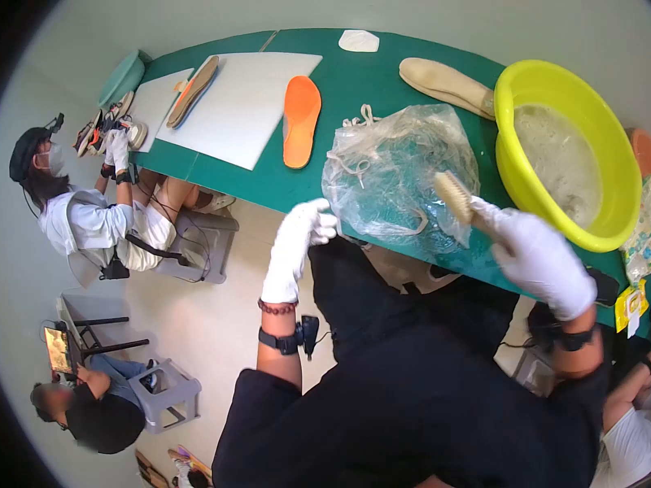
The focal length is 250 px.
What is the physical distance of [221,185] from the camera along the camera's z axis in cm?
56.5

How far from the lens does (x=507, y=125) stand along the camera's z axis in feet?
0.87

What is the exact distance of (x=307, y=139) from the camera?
0.50 m

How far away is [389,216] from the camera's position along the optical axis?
1.515 feet

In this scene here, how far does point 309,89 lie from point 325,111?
72 millimetres

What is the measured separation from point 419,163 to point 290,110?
319mm

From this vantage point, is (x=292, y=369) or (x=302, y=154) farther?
(x=302, y=154)

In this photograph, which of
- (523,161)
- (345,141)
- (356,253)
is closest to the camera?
(523,161)

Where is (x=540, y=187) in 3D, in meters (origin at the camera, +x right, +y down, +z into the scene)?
(0.300, -0.081, 0.248)

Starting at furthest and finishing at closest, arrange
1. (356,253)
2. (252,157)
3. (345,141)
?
(356,253) > (252,157) > (345,141)

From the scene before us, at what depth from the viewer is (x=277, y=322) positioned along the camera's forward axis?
1.200ft

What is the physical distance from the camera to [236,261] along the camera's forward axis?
1364 mm

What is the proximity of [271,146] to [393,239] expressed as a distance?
34.8 cm

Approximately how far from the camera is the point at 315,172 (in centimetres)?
50.6

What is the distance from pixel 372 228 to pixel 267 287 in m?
0.22

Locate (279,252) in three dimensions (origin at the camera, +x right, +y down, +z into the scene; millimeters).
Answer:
(-69, 13, 369)

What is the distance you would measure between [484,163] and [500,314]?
0.37 meters

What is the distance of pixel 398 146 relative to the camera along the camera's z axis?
18.42 inches

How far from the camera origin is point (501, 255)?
23.5 cm

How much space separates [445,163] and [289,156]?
12.84 inches

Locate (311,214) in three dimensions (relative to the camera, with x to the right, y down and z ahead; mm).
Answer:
(-22, -45, 385)

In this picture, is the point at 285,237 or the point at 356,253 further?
the point at 356,253
